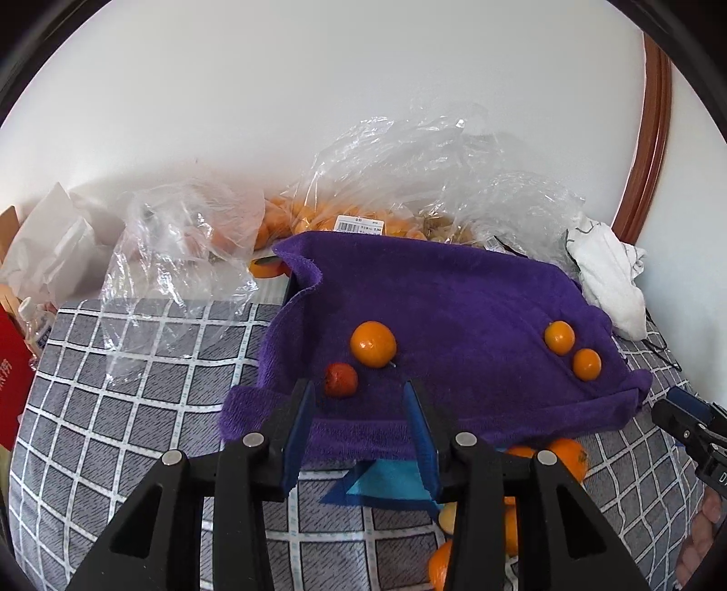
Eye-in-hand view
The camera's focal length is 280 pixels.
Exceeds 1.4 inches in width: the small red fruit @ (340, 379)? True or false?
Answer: false
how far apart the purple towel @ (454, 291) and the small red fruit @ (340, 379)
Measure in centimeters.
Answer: 17.2 centimeters
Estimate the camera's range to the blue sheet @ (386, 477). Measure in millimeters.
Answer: 147 millimeters
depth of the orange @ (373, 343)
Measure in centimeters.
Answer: 18.8 centimeters
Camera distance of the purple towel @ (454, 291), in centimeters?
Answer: 28.2 centimeters
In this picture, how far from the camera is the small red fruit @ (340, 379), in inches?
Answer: 6.7 inches
